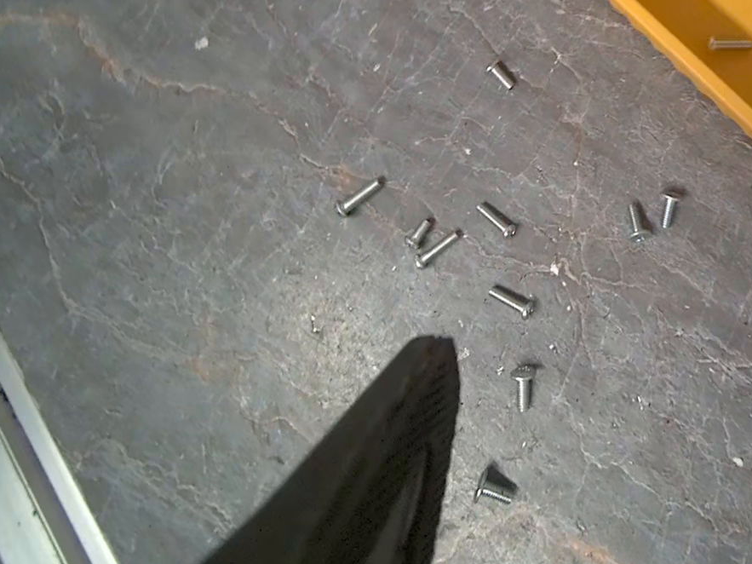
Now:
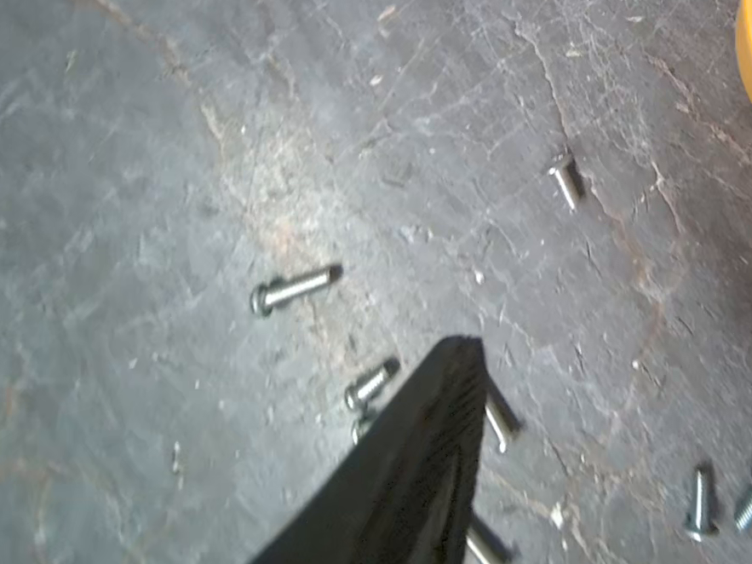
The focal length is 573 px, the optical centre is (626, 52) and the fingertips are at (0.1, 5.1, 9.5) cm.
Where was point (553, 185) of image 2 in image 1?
[497, 82]
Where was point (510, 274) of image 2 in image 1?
[486, 142]
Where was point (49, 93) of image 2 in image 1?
[188, 148]
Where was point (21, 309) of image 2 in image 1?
[200, 275]
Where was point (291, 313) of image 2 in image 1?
[362, 214]
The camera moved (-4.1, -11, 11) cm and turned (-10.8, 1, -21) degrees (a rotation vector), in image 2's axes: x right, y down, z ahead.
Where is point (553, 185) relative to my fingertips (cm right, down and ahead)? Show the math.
Same point in image 1: (497, 82)
Lens distortion: small
Corrected for the turn = (497, 82) rotated by (10.8, -1, 21) degrees = (502, -76)
Parallax in y = -76 − 185 = -261 px
Pixels from centre = -76 − 52 = -128 px
Depth = (focal length × move down − pixels from centre × move ahead) / parallax = (573 × (-11) − (-128) × 11) / (-261) = (-6303 − (-1408)) / (-261) = -4895 / (-261) = 18.8 cm
Right of the camera ≈ -2.4 cm
Down from the camera ≈ 4.1 cm
Offset = (right, down, depth) − fingertips = (-2.4, 4.1, 18.8) − (0.1, 5.1, 9.5) = (-2.5, -1.0, 9.3) cm
Between the fingers? no
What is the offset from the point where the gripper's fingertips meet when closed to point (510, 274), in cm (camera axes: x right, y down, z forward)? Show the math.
Same point in image 1: (486, 142)
Lens distortion: small
Corrected for the turn = (486, 142) rotated by (10.8, -1, 21) degrees = (473, -22)
Parallax in y = -22 − 274 = -296 px
Pixels from centre = -22 − 52 = -74 px
Depth = (focal length × move down − pixels from centre × move ahead) / parallax = (573 × (-11) − (-74) × 11) / (-296) = (-6303 − (-814)) / (-296) = -5489 / (-296) = 18.5 cm
Right of the camera ≈ -3.7 cm
Down from the camera ≈ 6.7 cm
Offset = (right, down, depth) − fingertips = (-3.7, 6.7, 18.5) − (0.1, 5.1, 9.5) = (-3.8, 1.6, 9.0) cm
Between the fingers? no
